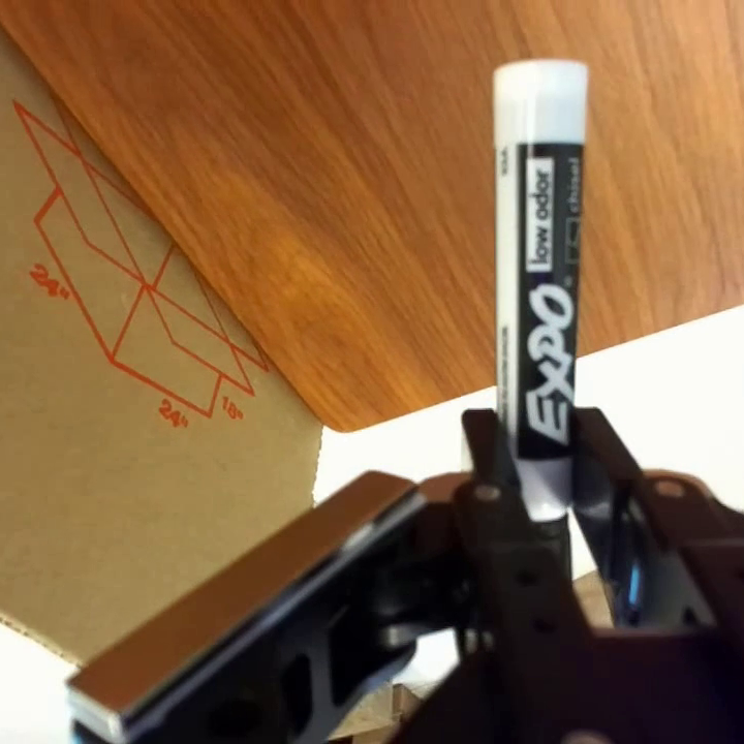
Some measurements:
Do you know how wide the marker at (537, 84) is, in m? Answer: 0.017 metres
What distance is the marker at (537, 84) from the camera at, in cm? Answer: 14.6 centimetres
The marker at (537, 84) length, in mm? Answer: 96 millimetres
